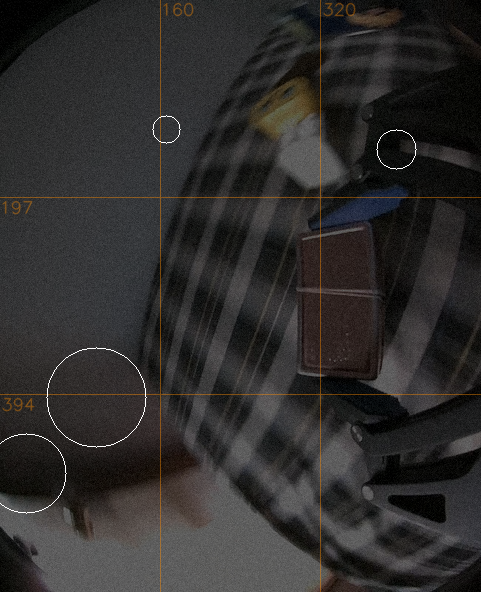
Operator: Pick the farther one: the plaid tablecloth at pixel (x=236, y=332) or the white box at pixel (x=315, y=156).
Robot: the plaid tablecloth
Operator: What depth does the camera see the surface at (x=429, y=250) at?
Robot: about 9.7 cm
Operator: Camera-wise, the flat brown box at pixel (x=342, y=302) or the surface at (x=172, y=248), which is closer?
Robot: the flat brown box at pixel (x=342, y=302)
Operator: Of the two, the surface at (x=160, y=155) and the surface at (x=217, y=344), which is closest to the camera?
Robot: the surface at (x=217, y=344)
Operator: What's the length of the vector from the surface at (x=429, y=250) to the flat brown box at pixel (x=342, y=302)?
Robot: about 6.5 cm
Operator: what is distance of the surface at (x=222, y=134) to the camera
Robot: about 24.2 cm
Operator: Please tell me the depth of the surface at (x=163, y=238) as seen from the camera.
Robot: about 31.3 cm
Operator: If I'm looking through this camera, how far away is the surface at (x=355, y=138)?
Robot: about 12.4 cm
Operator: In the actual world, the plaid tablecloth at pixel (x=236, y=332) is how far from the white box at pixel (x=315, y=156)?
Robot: about 15.1 cm
